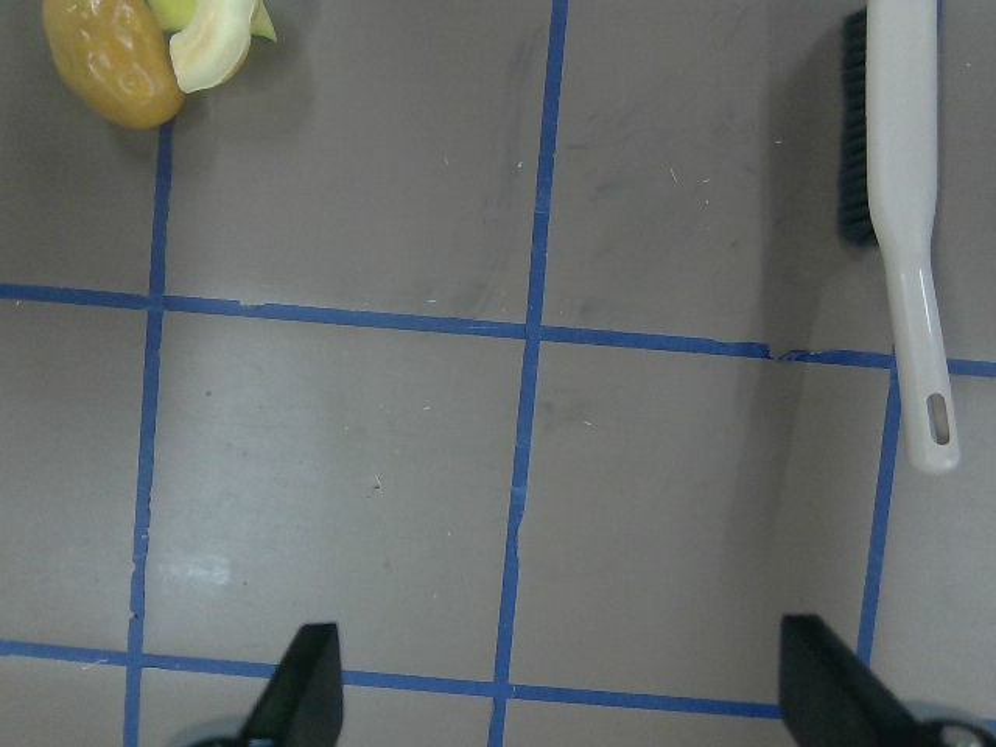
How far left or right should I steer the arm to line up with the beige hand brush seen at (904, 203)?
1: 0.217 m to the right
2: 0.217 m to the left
1: 0.217 m to the right
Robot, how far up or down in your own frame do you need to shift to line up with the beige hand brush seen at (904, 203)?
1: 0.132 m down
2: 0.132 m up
2: 0.132 m up
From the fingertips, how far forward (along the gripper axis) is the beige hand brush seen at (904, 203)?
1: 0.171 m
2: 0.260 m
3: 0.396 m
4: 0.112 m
2: 0.260 m
